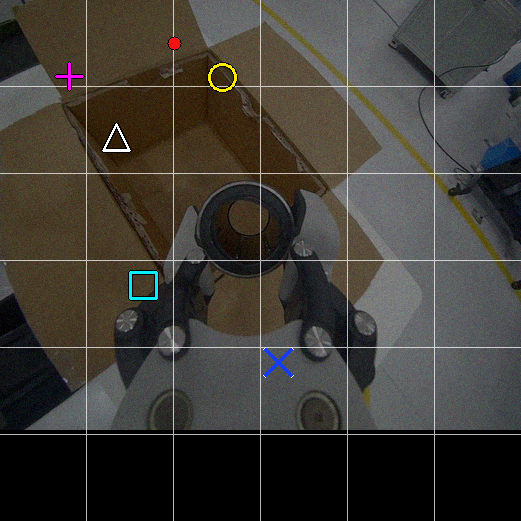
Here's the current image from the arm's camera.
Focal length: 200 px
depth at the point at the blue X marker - 5 centimetres.
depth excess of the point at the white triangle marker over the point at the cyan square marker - 14 centimetres.
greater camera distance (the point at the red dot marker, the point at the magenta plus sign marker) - The point at the red dot marker.
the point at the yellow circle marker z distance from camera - 31 centimetres.
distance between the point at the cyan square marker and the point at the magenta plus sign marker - 28 centimetres.
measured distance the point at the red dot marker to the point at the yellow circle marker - 8 centimetres.
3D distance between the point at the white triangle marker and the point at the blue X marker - 40 centimetres.
